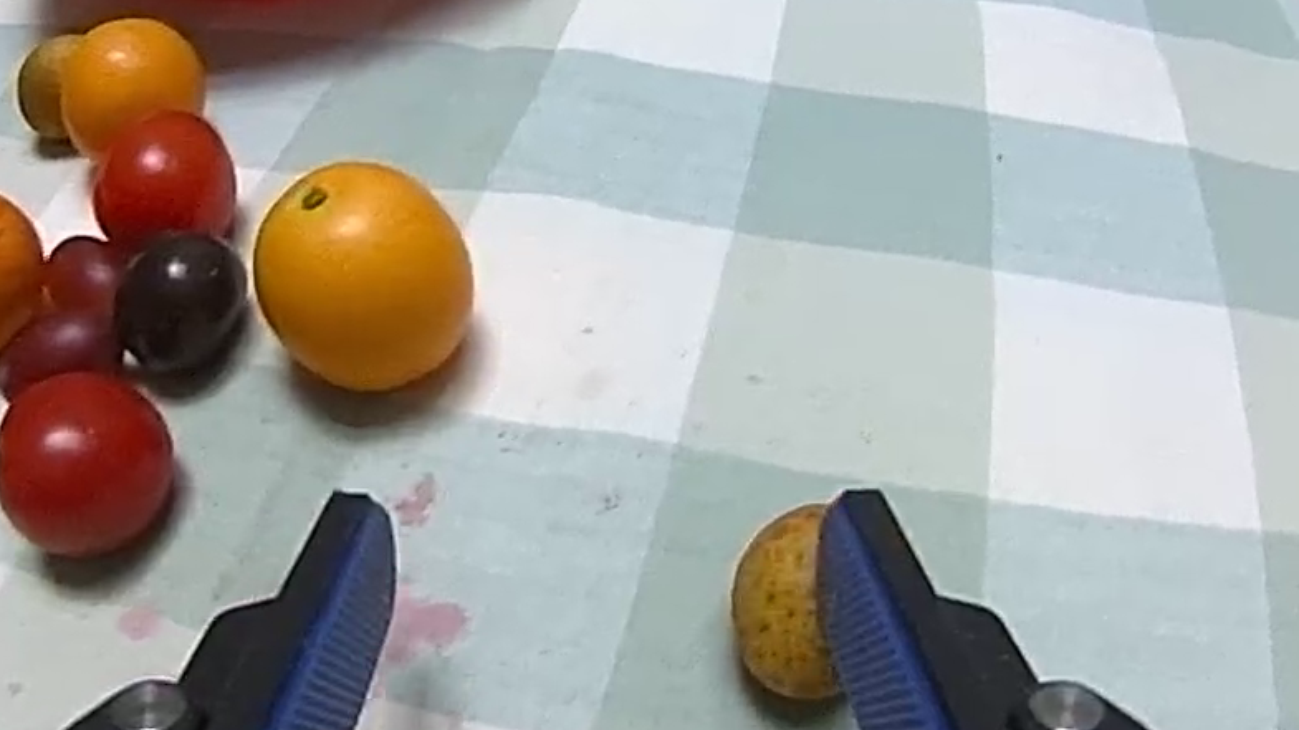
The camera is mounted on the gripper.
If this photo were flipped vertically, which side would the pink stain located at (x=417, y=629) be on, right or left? left
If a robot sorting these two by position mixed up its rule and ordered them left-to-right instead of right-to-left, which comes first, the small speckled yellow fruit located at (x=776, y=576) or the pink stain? the pink stain
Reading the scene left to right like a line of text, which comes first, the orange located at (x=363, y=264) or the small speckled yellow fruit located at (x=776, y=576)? the orange
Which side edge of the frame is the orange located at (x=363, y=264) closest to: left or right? left
